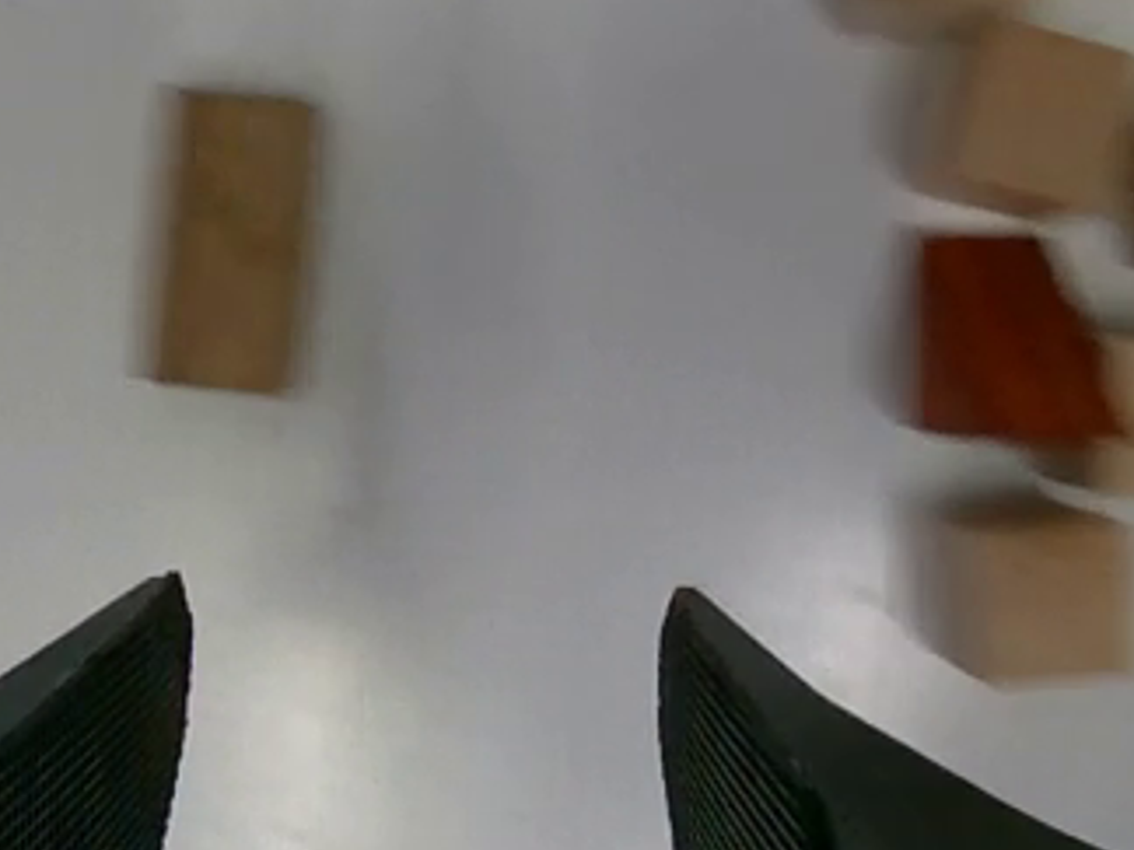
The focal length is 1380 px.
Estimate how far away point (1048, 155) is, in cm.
25.6
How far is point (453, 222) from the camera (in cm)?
28.5
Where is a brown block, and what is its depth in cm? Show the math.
Location: (246, 148)
Edges: (227, 391), (247, 94)
Size in the image = sqrt((247 - 227)^2 + (391 - 94)^2) = 298 px
Real size ≈ 5.9 cm
Depth = focal length * real size / size in the image = 1380 * 5.9 / 298 = 27.3 cm
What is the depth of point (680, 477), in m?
0.288
